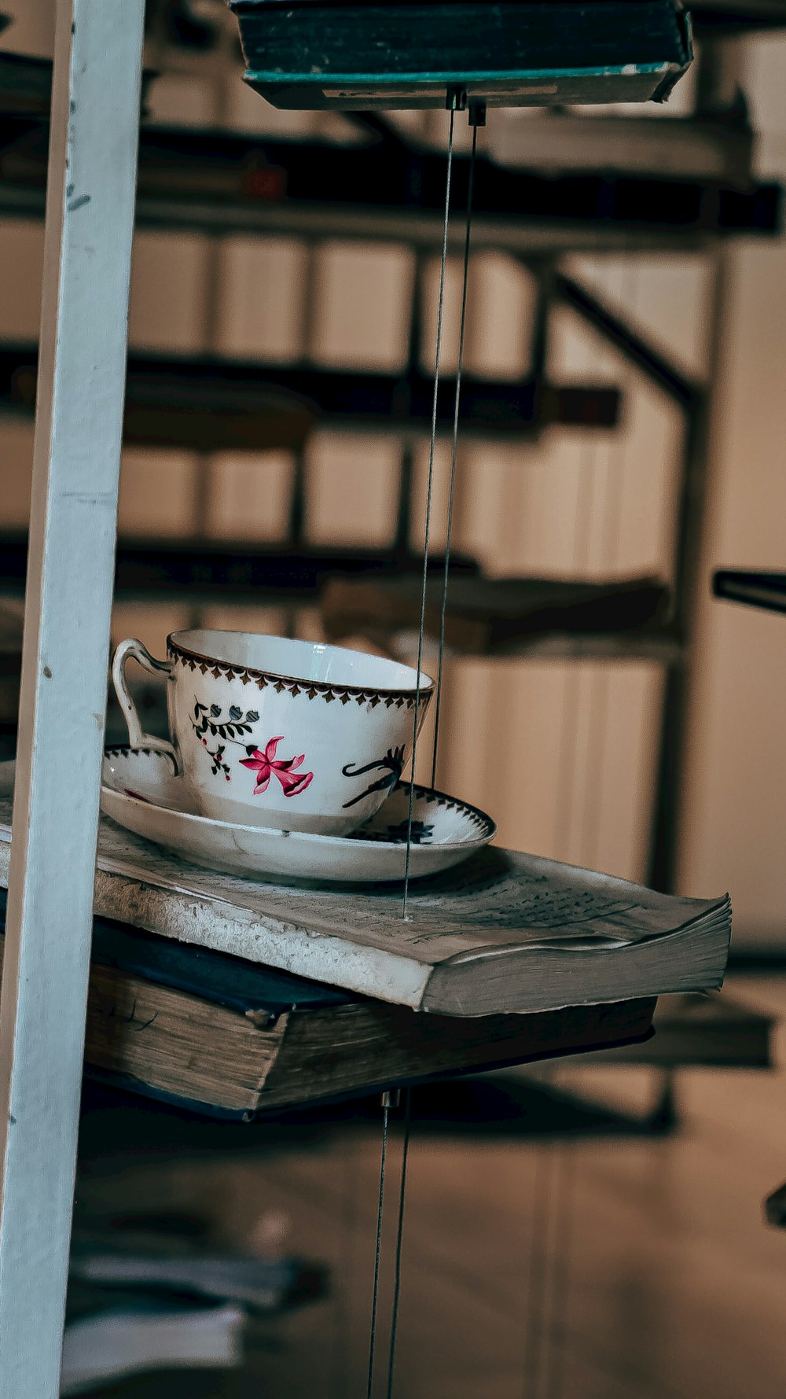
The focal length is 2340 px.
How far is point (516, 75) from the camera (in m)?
0.77
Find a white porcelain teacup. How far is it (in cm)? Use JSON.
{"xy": [280, 727], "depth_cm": 84.7}
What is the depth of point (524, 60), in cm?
76.1
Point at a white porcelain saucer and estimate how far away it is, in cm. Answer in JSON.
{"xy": [291, 852], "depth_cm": 83.5}
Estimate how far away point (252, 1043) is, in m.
0.76
